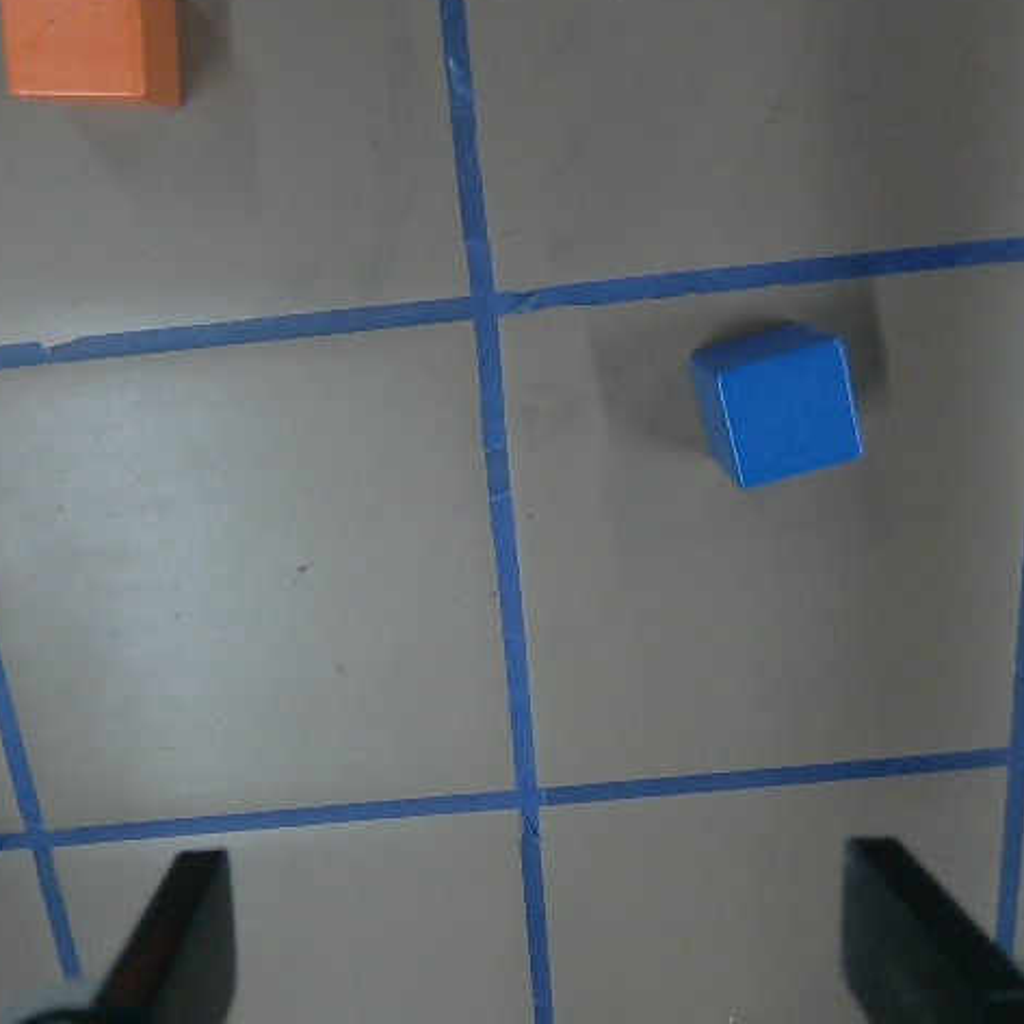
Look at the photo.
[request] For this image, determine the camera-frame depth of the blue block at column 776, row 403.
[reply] around 15.1 in
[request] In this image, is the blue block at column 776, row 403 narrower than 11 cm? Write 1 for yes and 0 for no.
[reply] 1
